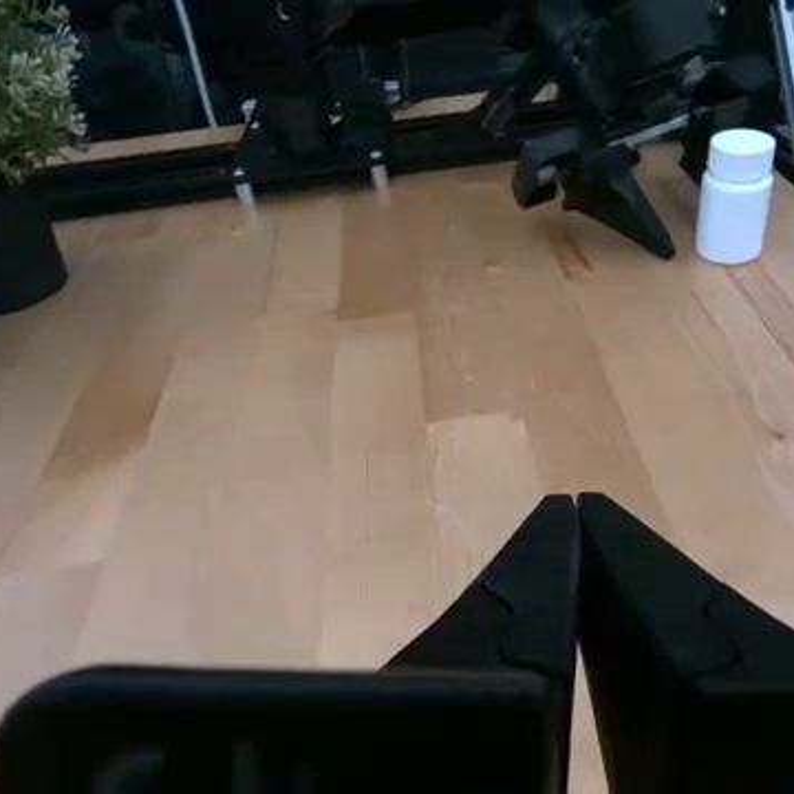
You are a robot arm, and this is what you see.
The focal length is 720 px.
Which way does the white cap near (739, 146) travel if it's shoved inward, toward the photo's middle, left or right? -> Left
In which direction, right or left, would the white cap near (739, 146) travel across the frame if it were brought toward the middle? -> Left
